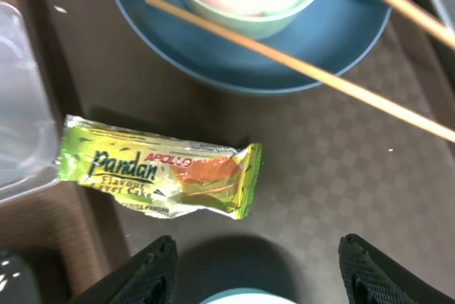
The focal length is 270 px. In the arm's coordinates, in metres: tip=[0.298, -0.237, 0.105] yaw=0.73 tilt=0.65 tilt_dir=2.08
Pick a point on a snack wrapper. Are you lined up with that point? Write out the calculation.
Snack wrapper: at (168, 176)
Where the gripper would land if lowered straight down: (229, 224)
Gap right in the image: about -0.045 m
Gap up in the image: about 0.034 m
Image right, in the arm's axes = (cos(yaw), sin(yaw)) = (cos(0.73), sin(0.73)) = (0.745, 0.667)
Image up, in the arm's axes = (-sin(yaw), cos(yaw)) = (-0.667, 0.745)
Move = gap right * image right + gap up * image up = -0.045 * (0.745, 0.667) + 0.034 * (-0.667, 0.745) = (-0.056, -0.005) m
Target = tip + move = (0.298, -0.237) + (-0.056, -0.005) = (0.242, -0.242) m
Distance to move = sqrt((-0.056)^2 + (-0.005)^2) = 0.056 m
Lined up (within 0.02 m)? 0.056 >= 0.02, so no
